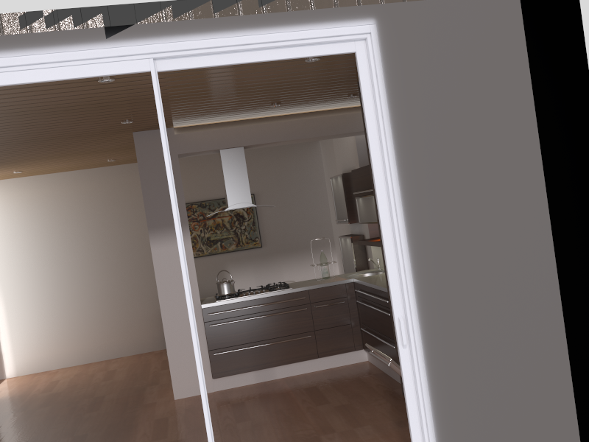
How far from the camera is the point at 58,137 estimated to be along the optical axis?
620cm

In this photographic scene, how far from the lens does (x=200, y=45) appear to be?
3.23 m

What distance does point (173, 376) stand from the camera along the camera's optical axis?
259 inches

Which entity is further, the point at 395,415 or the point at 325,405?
the point at 325,405

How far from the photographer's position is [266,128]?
676 centimetres

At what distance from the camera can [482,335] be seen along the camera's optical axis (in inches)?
137

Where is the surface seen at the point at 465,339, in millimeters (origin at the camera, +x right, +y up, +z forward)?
(916, -632, 3456)

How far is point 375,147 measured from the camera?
135 inches

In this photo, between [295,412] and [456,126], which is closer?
[456,126]

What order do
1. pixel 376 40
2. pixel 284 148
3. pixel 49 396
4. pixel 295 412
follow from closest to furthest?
1. pixel 376 40
2. pixel 295 412
3. pixel 49 396
4. pixel 284 148

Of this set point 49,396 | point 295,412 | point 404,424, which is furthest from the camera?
point 49,396

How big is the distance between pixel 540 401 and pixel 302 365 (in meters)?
3.55

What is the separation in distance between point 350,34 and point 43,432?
15.9 ft

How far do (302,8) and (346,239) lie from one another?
4.78 metres

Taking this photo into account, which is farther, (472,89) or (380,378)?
(380,378)

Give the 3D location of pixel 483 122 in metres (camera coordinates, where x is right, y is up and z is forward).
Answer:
(1.02, 0.53, 3.48)

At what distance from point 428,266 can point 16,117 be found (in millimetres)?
3371

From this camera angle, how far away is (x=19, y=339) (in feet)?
29.9

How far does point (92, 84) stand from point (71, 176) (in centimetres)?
530

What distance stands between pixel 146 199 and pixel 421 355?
3905 millimetres

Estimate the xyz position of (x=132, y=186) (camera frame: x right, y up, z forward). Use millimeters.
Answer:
(-2306, 497, 9388)

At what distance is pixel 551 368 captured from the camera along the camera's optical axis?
11.6 ft

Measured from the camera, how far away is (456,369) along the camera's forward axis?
3.45 meters
